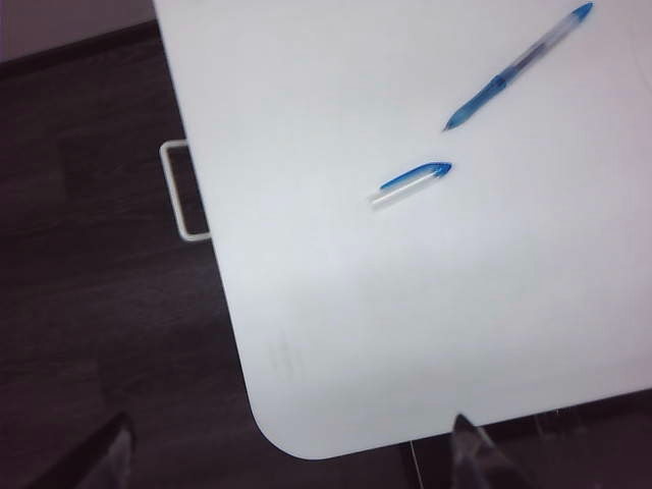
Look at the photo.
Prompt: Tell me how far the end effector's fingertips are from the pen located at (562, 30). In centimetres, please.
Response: 35.7 centimetres

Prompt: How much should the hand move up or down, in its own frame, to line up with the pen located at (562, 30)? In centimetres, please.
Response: up by 5.3 centimetres

